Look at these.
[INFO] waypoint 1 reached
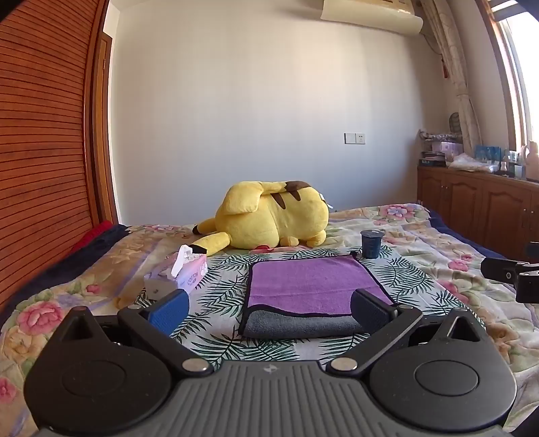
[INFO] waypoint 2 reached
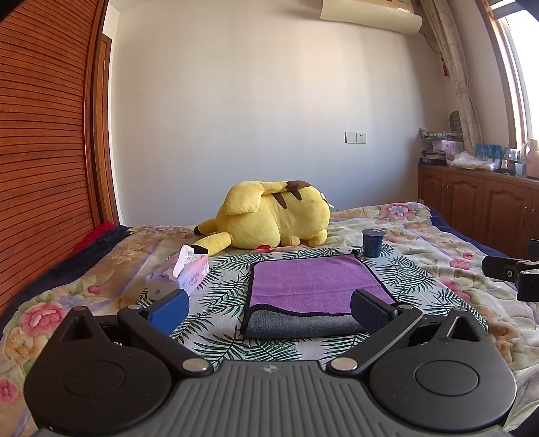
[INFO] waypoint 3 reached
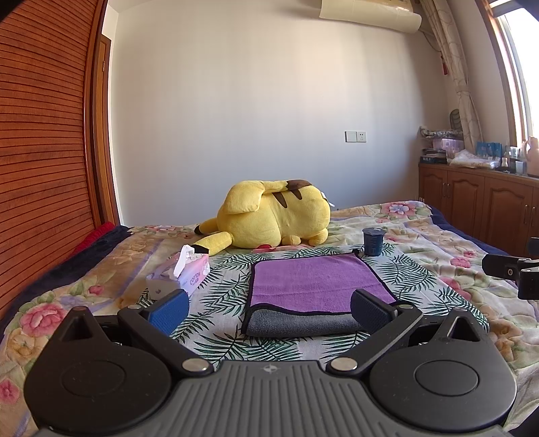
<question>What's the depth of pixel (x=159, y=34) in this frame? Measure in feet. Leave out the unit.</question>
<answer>4.9</answer>
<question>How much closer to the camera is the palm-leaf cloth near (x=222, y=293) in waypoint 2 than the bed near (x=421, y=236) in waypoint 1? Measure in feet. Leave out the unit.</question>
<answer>1.1</answer>
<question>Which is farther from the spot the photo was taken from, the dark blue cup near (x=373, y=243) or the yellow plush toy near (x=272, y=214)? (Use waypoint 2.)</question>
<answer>yellow plush toy</answer>
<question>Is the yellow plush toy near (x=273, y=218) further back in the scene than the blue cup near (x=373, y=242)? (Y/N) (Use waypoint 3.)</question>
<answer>Y.</answer>
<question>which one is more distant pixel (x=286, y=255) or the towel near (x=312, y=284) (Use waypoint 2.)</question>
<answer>pixel (x=286, y=255)</answer>
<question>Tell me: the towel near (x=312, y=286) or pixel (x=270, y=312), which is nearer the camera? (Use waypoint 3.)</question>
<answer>pixel (x=270, y=312)</answer>
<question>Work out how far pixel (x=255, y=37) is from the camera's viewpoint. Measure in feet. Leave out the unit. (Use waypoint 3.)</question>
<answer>5.1</answer>
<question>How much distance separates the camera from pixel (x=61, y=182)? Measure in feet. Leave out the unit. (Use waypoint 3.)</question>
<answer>2.1</answer>
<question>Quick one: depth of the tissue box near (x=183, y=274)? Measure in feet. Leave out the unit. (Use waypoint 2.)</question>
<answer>1.6</answer>
